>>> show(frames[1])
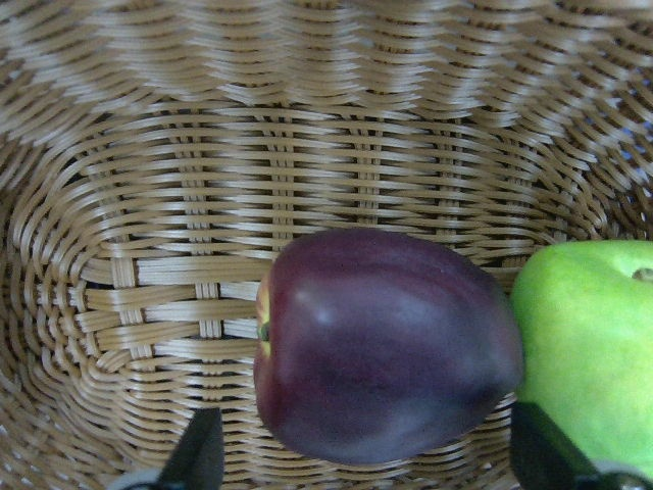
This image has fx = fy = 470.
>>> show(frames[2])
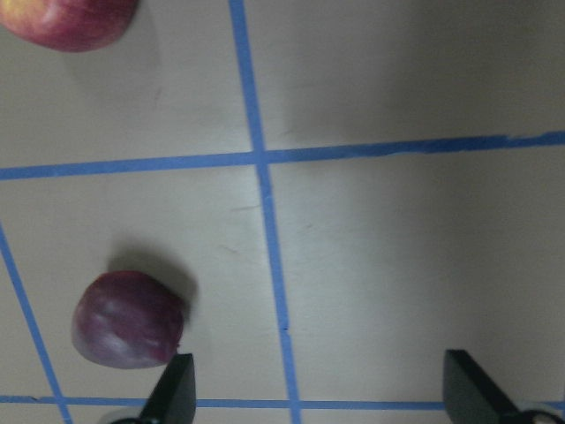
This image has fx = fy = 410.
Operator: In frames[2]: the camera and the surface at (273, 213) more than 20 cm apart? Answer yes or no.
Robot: Yes.
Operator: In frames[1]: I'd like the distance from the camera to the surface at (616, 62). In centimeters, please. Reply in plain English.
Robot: The depth of the surface at (616, 62) is 15.7 cm.
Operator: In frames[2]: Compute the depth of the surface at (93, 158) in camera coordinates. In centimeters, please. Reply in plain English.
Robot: The surface at (93, 158) has a depth from the camera of 31.9 cm.
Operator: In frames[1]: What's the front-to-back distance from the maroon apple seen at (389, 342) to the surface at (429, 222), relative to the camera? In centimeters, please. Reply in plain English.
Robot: From the viewpoint, the surface at (429, 222) is farther than the maroon apple seen at (389, 342) by approximately 6.5 cm.
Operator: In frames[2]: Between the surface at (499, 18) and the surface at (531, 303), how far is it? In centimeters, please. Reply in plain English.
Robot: The direct distance between the surface at (531, 303) and the surface at (499, 18) works out to 21.3 cm.
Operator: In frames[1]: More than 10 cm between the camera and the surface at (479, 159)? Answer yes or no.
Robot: Yes.
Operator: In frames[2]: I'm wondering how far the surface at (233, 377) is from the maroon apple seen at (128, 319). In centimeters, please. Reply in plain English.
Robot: The maroon apple seen at (128, 319) and the surface at (233, 377) sit about 12.8 cm from each other.
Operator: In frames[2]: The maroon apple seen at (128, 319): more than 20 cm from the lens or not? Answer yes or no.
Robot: Yes.
